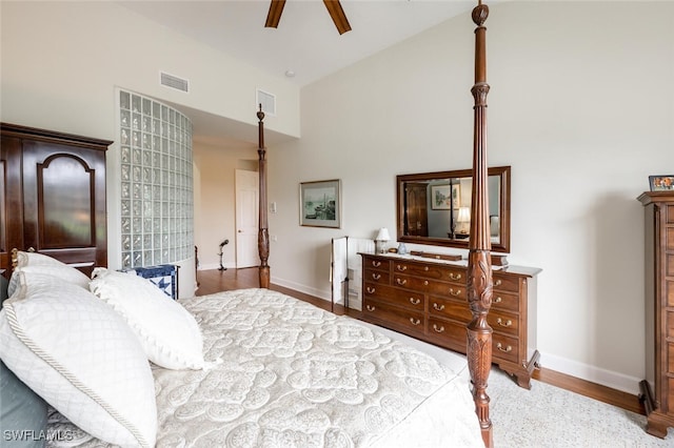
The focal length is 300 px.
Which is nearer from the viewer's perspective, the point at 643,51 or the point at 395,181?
the point at 643,51

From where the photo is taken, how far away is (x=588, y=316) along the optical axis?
7.76 ft

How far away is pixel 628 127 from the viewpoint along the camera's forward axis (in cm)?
219

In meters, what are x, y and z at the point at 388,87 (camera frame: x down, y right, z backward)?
(-1.68, 0.63, -3.65)

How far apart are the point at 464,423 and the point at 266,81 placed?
15.0 feet

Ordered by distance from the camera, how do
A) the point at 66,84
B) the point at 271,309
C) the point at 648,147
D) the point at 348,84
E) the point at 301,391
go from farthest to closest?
the point at 348,84 → the point at 66,84 → the point at 648,147 → the point at 271,309 → the point at 301,391

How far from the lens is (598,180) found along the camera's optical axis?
7.55ft

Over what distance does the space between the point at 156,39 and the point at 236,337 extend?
11.7ft

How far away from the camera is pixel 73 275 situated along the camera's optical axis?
113cm

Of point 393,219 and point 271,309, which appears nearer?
point 271,309

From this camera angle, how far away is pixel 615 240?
224cm

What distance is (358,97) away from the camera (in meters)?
3.98

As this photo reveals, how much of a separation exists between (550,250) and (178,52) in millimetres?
4402

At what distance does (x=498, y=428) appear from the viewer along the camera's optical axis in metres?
1.80

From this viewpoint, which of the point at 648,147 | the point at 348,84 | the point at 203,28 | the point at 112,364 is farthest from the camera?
the point at 348,84

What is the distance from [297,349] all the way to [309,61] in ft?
12.7

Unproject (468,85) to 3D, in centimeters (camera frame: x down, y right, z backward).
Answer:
(-139, 132, -297)

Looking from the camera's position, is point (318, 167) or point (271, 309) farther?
point (318, 167)

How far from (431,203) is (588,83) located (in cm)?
158

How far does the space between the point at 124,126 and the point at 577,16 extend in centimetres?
428

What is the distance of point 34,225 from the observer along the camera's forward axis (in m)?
2.23

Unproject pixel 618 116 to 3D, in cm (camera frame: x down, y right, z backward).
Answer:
(-81, 212, -223)

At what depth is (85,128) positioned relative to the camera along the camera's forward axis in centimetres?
287
